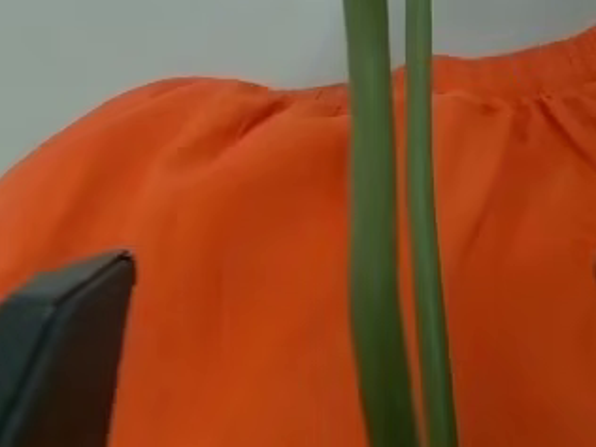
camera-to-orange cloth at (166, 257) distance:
0.211 m.
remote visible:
No.
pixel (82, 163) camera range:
0.235 m.
